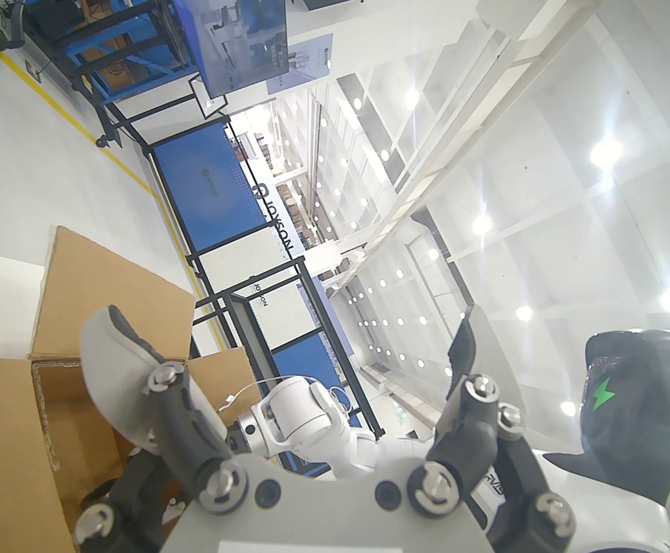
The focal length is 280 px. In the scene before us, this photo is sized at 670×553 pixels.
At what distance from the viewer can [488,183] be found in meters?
4.739

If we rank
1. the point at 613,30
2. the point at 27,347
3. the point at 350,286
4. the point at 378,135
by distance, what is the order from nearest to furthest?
the point at 27,347 → the point at 613,30 → the point at 378,135 → the point at 350,286

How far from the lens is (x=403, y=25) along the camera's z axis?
352.1 centimetres

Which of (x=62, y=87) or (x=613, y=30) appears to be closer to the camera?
(x=62, y=87)

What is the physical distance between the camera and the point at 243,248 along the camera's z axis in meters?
3.376

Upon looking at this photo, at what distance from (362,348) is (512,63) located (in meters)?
5.598

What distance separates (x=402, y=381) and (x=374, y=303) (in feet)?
6.119

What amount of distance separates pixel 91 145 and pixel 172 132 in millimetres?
1454

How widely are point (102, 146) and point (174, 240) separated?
1080mm

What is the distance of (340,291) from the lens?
6435mm

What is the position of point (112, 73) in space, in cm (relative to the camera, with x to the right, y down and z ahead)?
(-197.4, -181.6, 241.0)

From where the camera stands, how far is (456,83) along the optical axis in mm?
4486

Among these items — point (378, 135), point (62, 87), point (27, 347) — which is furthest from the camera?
point (378, 135)

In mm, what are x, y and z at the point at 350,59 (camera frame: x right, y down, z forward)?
(204, -2778, 3682)

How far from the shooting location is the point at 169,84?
277.0 cm

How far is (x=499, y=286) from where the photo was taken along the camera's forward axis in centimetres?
477.0

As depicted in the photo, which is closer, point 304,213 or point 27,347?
point 27,347

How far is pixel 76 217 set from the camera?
1.587 m

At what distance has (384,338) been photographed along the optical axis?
21.310 feet

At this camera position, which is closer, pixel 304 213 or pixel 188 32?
pixel 188 32

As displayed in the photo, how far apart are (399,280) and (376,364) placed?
1974 mm

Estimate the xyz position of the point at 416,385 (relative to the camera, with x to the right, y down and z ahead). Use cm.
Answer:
(183.8, 246.3, 622.2)

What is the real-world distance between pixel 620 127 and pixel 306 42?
3.996 meters
